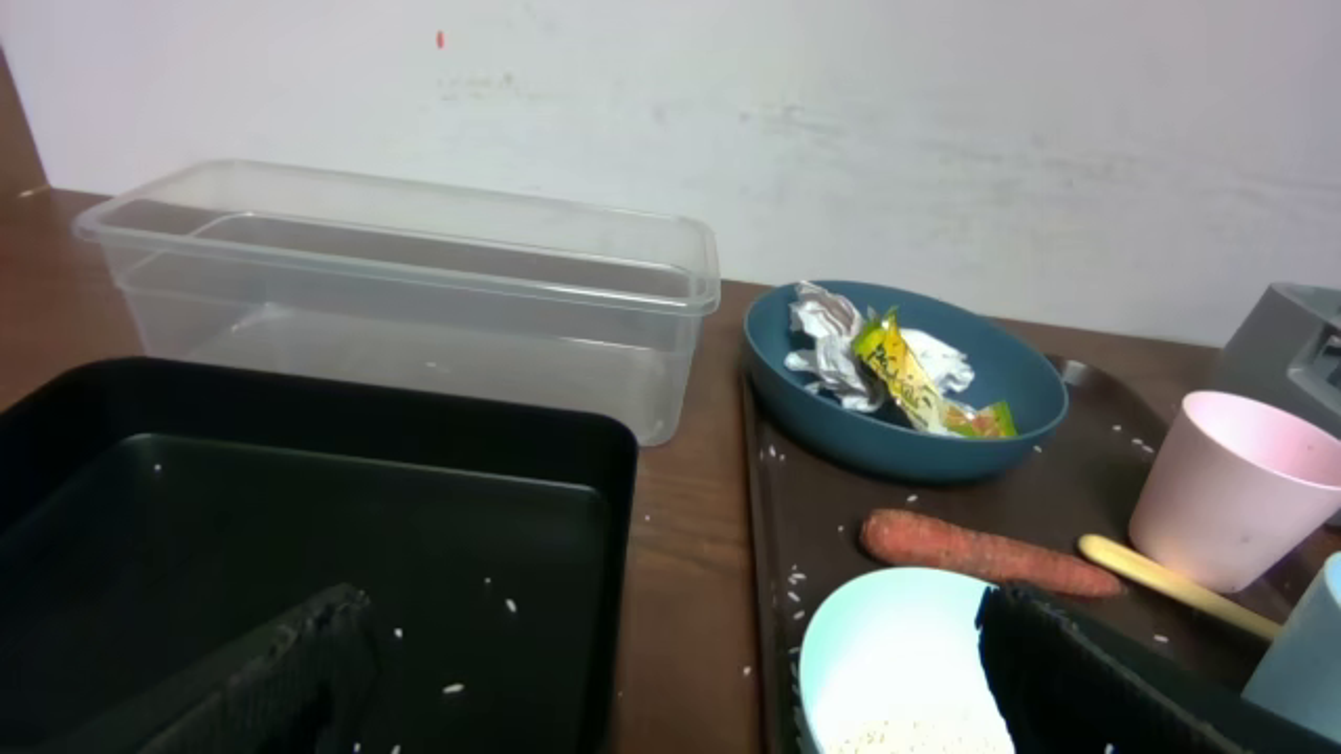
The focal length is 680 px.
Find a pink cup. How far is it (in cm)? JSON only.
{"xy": [1241, 493], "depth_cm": 30.6}
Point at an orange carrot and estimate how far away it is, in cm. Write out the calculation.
Position in the image: (906, 537)
Edge pixels: (862, 530), (1117, 581)
Apparent size = √((1117 − 862)² + (581 − 530)²) = 260 px
Real size ≈ 12.9 cm
Distance from the camera = focal length × real size ÷ apparent size = 680 × 12.9 ÷ 260 = 33.7 cm
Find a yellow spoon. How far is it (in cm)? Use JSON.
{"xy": [1119, 558], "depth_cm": 34.5}
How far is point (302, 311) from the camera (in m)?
0.341
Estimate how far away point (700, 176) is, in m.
0.575
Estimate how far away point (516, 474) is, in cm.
35.3
